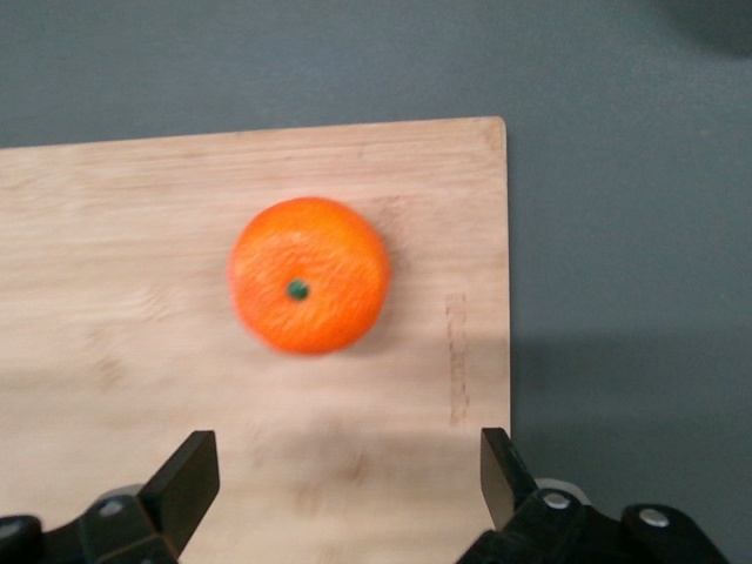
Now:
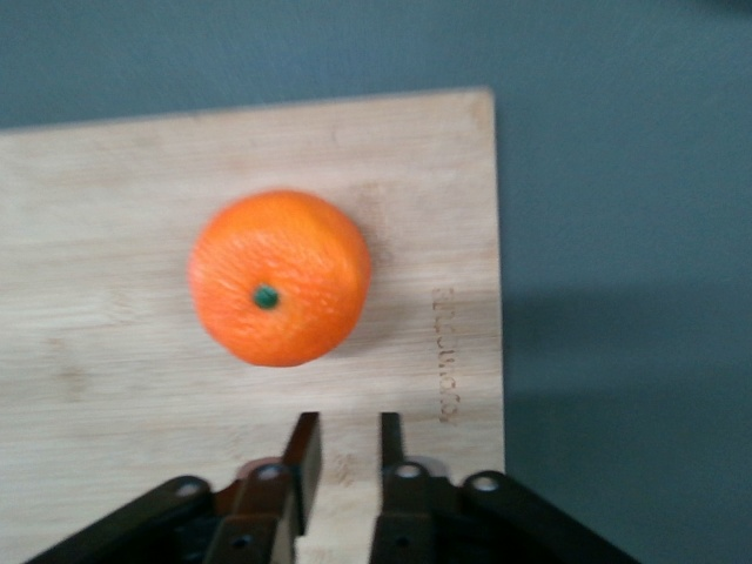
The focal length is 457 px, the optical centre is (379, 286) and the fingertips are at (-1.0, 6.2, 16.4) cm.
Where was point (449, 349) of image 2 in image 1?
[460, 354]
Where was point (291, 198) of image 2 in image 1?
[322, 204]
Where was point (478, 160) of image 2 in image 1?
[491, 178]
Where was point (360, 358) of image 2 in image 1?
[375, 359]
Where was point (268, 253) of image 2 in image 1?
[301, 250]
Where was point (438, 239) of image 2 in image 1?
[453, 249]
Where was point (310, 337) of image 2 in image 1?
[335, 328]
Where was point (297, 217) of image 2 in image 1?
[328, 220]
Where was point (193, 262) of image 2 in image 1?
[231, 260]
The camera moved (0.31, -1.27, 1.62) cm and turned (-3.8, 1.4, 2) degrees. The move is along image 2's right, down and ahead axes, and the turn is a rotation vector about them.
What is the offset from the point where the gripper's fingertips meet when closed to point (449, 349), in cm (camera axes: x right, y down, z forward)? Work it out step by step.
Same point in image 1: (460, 354)
Lens distortion: small
Without the rotation = (460, 354) rotated by (3.8, -1.4, -2) degrees = (450, 320)
Parallax in y = 320 - 349 = -29 px
Pixels from centre = 320 - 286 = 34 px
Depth = (focal length * move down - pixels from centre * move ahead) / parallax = (457 * (-1.27) - 34 * 1.62) / (-29) = (-580.39 - 55.08) / (-29) = -635.47 / (-29) = 21.9 cm
Right of the camera = (x - centre x) * depth / focal length = (449 - 379) * 21.9 / 457 = 3.4 cm
Down from the camera = (y - centre y) * depth / focal length = (349 - 286) * 21.9 / 457 = 3.0 cm
From the fingertips = (right, down, depth) - fingertips = (3.4, 3.0, 21.9) - (-1.0, 6.2, 16.4) = (4.4, -3.2, 5.5) cm
Would closing now pinch that exact spot? no
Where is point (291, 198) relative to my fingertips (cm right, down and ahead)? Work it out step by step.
Same point in image 1: (322, 204)
Lens distortion: small
Without the rotation = (322, 204) rotated by (3.8, -1.4, -2) degrees = (306, 174)
Parallax in y = 174 - 198 = -24 px
Pixels from centre = 174 - 286 = -112 px
Depth = (focal length * move down - pixels from centre * move ahead) / parallax = (457 * (-1.27) - (-112) * 1.62) / (-24) = (-580.39 - (-181.44)) / (-24) = -398.95 / (-24) = 16.6 cm
Right of the camera = (x - centre x) * depth / focal length = (291 - 379) * 16.6 / 457 = -3.2 cm
Down from the camera = (y - centre y) * depth / focal length = (198 - 286) * 16.6 / 457 = -3.2 cm
From the fingertips = (right, down, depth) - fingertips = (-3.2, -3.2, 16.6) - (-1.0, 6.2, 16.4) = (-2.2, -9.4, 0.2) cm
Would closing now pinch that exact spot? no
